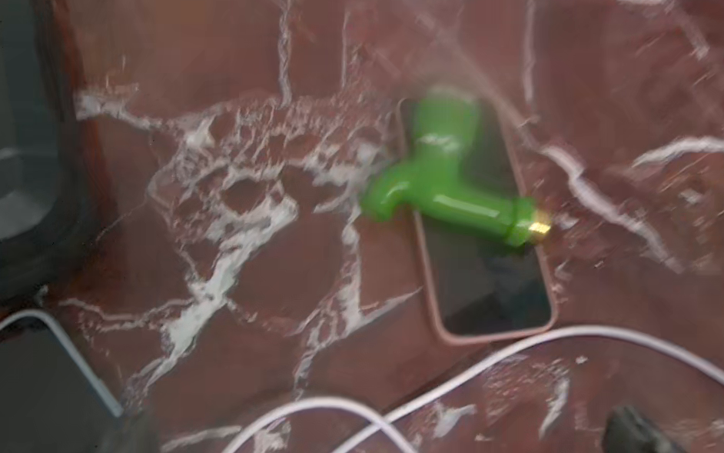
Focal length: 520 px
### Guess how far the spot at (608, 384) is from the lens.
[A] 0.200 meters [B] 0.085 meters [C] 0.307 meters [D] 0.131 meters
[C]

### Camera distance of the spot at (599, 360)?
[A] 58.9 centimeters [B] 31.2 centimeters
[B]

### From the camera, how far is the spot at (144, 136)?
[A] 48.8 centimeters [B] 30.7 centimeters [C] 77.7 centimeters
[B]

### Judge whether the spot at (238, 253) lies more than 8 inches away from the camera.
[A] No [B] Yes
[B]

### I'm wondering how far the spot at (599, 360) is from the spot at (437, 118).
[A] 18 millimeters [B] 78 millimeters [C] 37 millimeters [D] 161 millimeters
[D]

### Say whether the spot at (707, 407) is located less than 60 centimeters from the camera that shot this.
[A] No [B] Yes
[B]

